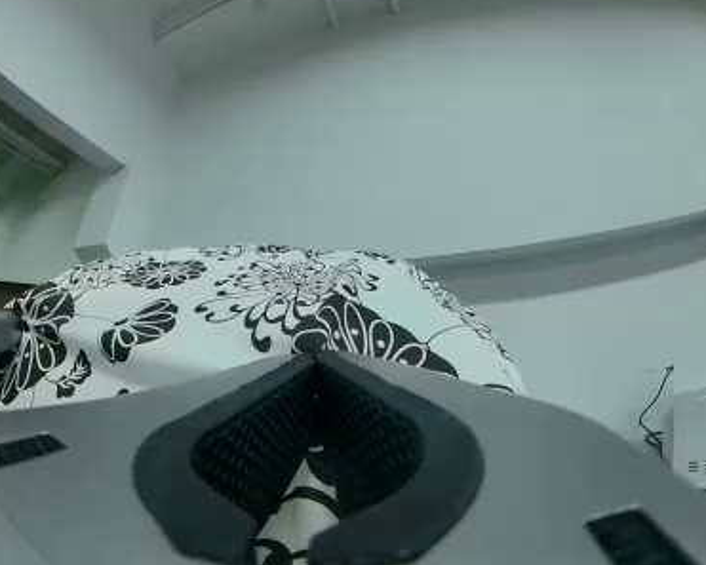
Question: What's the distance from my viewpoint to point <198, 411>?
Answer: ~0.073 meters

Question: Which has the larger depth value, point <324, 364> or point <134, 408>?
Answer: point <324, 364>

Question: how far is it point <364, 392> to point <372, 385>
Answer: ~0.004 meters

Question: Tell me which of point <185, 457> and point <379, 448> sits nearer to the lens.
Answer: point <185, 457>

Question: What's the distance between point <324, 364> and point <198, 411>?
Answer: ~0.047 meters

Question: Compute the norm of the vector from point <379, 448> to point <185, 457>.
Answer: ~0.054 meters

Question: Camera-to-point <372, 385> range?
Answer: ~0.093 meters

